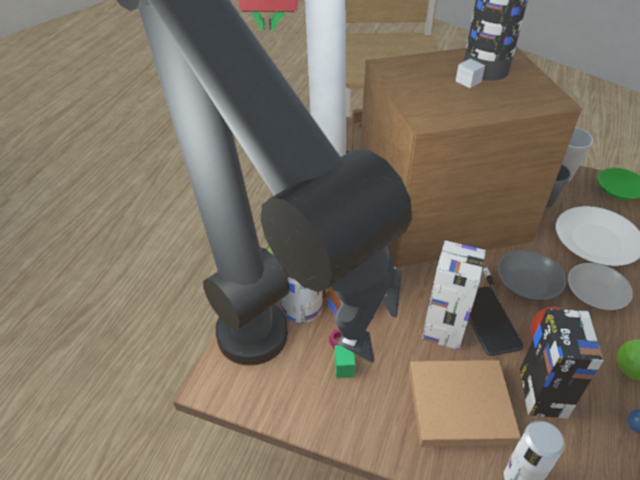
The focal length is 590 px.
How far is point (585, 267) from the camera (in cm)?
117.8
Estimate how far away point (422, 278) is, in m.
1.18
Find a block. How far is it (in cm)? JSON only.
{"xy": [470, 73], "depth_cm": 105.7}
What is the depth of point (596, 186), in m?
1.39
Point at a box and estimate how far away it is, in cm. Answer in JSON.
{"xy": [462, 404], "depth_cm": 95.1}
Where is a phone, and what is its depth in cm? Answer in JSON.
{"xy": [493, 324], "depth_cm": 108.7}
